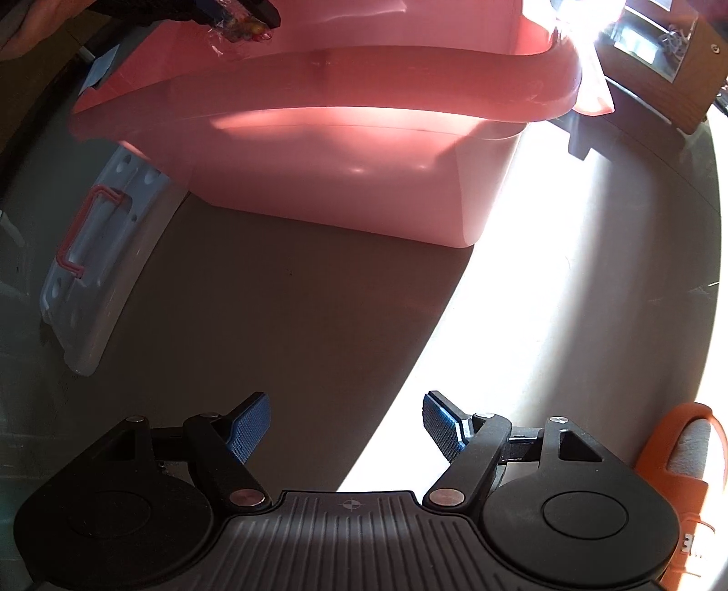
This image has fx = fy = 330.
Point <558, 390>: less than 0.24 m from camera? Return a boolean.
True
Going by depth from the camera, is point <188, 111> the nearer one relative to point <533, 306>? Return a boolean.
True
I need the actual distance from point <587, 273> to point <188, 111>, not the on-screen one.
Approx. 0.243 m.
distance from camera to point <587, 273>?
Approx. 0.186 m.
Could you work out the distance between point <102, 98> and point <533, 306>?
Approx. 0.318 m.
